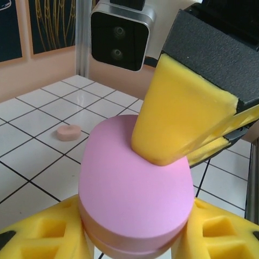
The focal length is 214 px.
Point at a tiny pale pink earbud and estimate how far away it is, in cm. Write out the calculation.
Pixel: (68, 132)
Endpoints: (56, 134), (80, 132)
Apparent size = √((80 − 56)² + (134 − 132)²) = 24 px
Actual size ≈ 5.9 cm
Distance = focal length × actual size ÷ apparent size = 214 × 5.9 ÷ 24 = 52.6 cm
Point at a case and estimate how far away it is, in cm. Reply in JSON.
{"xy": [133, 178], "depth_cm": 7.2}
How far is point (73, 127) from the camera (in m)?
0.545
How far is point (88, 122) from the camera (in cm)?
62.0
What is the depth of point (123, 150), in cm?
8.0
